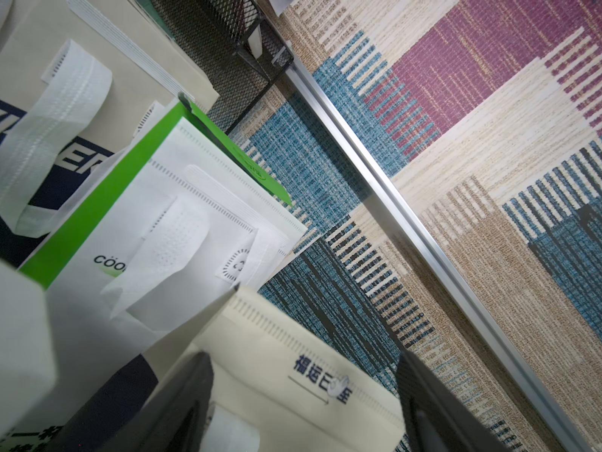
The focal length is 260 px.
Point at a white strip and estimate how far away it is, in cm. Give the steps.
Location: (64, 109)
Edges: (4, 221), (82, 49)
Size in pixels = √((82 − 4)² + (221 − 49)²) = 189 px
True size ≈ 11.5 cm
Depth = focal length × true size ÷ size in pixels = 260 × 11.5 ÷ 189 = 15.8 cm
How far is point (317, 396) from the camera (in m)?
0.097
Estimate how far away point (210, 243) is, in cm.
17.4
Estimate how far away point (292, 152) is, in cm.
46.0
